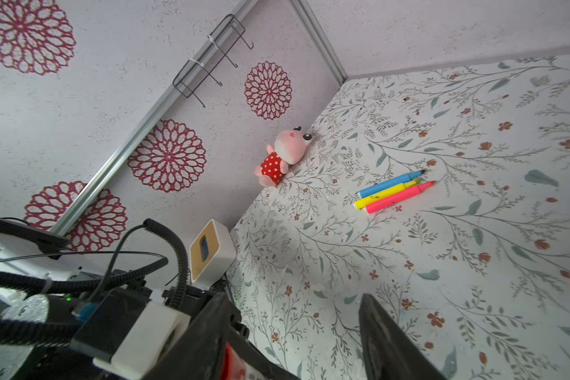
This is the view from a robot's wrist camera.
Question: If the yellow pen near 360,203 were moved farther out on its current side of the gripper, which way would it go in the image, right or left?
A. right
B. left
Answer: A

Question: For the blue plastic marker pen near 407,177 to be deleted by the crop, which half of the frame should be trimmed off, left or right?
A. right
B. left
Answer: A

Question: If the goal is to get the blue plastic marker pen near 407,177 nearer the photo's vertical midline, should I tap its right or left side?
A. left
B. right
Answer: B

